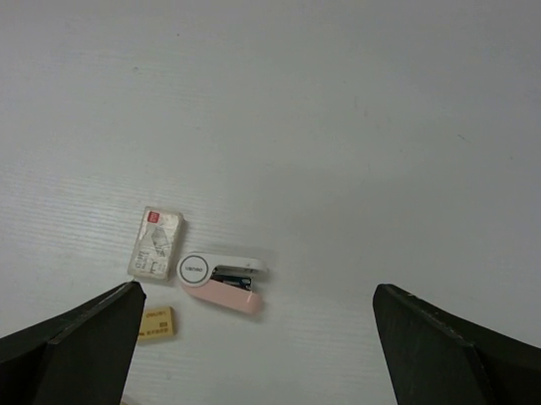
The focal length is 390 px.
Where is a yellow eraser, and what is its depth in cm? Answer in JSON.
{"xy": [156, 324], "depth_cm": 28.8}
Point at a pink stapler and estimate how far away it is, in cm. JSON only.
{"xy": [222, 282], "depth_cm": 28.9}
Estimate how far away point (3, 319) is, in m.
0.30
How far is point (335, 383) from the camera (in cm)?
29.1
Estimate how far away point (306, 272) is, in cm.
31.2
